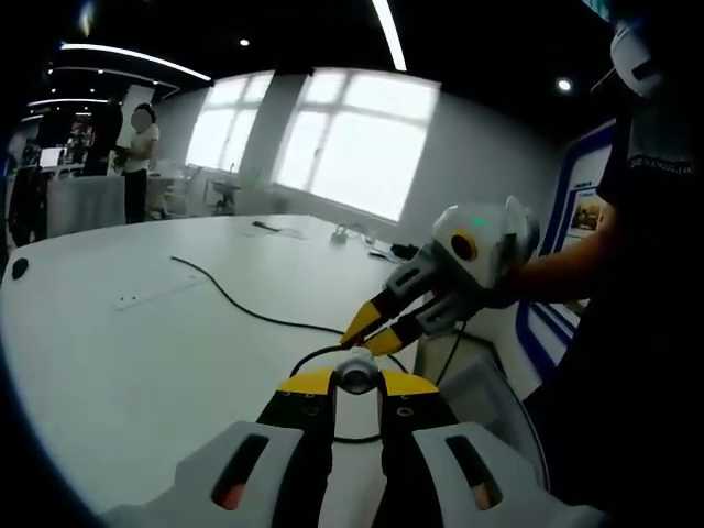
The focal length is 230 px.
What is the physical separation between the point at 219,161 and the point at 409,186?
316.3 centimetres

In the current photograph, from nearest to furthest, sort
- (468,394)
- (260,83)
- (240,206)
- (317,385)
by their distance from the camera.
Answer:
(317,385), (468,394), (240,206), (260,83)

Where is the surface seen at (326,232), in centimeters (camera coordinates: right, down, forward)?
(-21.2, -24.7, 167.4)

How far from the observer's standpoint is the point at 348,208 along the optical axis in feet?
8.74

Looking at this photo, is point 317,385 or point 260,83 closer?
point 317,385

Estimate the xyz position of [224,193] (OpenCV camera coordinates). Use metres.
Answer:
(-1.841, -1.039, 2.812)

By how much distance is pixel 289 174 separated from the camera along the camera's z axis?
9.481 ft

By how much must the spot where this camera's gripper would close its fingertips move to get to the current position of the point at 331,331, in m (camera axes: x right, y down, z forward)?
(-0.061, 0.099, 0.433)

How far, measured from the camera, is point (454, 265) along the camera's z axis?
0.20m

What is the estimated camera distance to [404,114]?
2261mm

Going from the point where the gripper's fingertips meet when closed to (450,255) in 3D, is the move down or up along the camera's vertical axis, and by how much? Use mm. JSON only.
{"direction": "up", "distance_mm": 68}

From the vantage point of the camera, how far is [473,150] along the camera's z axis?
205.1 cm

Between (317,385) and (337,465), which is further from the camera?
(337,465)

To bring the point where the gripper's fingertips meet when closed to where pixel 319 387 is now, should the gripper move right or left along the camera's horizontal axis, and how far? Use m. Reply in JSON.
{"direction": "left", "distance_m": 0.019}

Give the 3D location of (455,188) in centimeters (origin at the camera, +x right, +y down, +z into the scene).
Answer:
(106.1, -82.3, 220.5)

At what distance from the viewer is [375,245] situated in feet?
5.91

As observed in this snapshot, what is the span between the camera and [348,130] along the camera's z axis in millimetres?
2520

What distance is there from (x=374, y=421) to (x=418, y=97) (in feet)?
9.81

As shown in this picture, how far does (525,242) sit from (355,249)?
1.33 m

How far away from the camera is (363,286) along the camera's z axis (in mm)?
898

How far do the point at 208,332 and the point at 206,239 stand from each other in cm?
60.2

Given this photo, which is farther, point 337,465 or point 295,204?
point 295,204

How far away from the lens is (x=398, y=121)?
2304mm

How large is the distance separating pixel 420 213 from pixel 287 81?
110.79 inches

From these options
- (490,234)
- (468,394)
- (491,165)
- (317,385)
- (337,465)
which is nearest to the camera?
(317,385)

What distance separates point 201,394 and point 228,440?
32.0cm

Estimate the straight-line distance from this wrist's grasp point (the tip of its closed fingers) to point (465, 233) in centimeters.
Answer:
12.9
